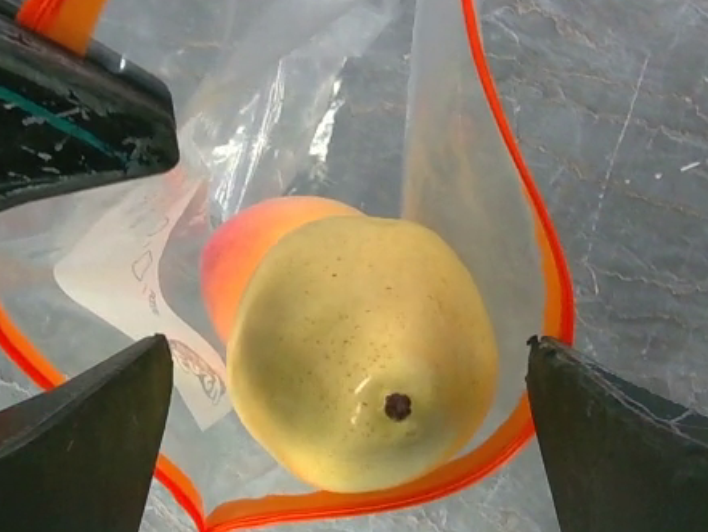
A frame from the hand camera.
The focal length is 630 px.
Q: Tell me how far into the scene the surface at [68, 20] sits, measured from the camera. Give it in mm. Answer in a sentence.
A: The range from the camera to the surface at [68, 20] is 99 mm.
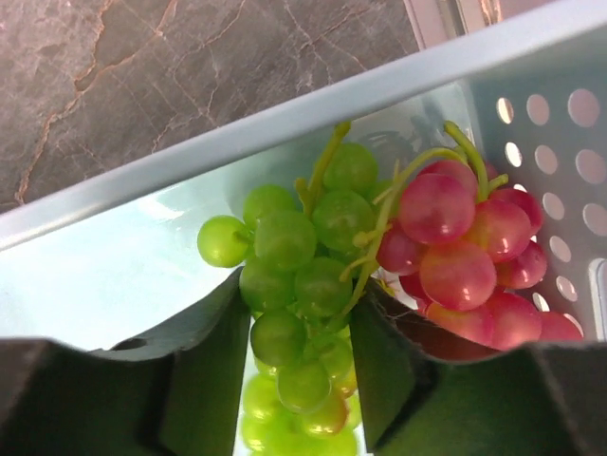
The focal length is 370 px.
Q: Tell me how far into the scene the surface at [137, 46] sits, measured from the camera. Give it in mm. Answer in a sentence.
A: The range from the camera to the surface at [137, 46] is 130 mm.
